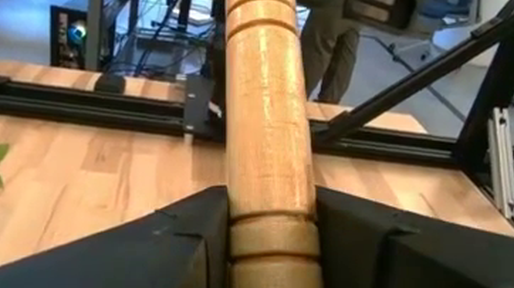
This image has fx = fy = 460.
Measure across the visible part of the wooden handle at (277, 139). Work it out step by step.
Real size ≈ 1.8 cm
Opposite edges: (227, 141), (310, 139)
Apparent size = √((310 − 227)² + (141 − 139)²) = 83 px
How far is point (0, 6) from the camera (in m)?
3.747
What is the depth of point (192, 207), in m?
0.087
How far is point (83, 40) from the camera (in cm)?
233.8
